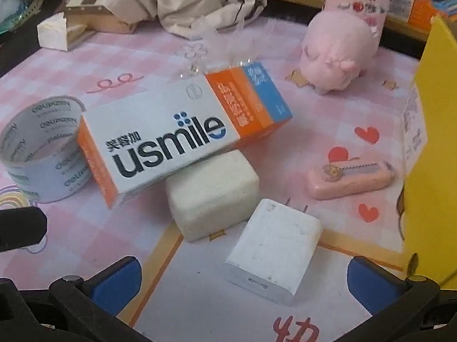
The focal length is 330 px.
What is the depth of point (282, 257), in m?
0.180
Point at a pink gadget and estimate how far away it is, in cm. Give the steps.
Pixel: (334, 180)
Edges: (347, 160), (353, 193)
Span in the image = sqrt((353 - 347)^2 + (193 - 160)^2) = 34 px
True span: about 2.6 cm
Depth = focal length * true span / span in the image = 330 * 2.6 / 34 = 25.2 cm
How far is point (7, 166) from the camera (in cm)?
19.5
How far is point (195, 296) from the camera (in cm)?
18.9
